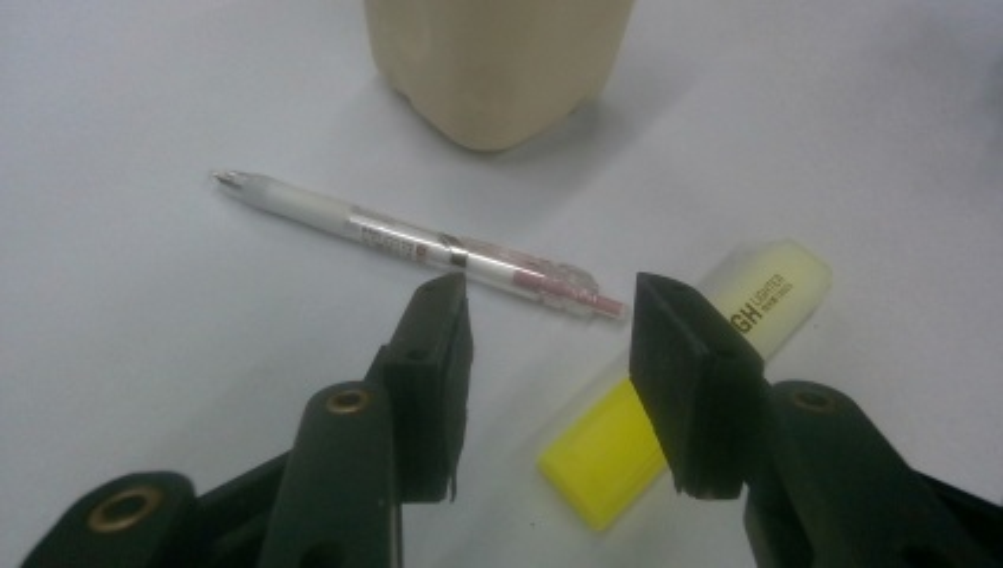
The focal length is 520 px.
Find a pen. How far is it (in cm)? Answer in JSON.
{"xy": [412, 240], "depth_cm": 16.8}
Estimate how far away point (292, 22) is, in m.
0.237
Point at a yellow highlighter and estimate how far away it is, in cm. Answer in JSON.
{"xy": [606, 457], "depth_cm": 13.3}
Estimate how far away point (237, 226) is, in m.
0.175
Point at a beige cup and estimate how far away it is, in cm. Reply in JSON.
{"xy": [495, 65], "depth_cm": 16.1}
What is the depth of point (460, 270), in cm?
16.8
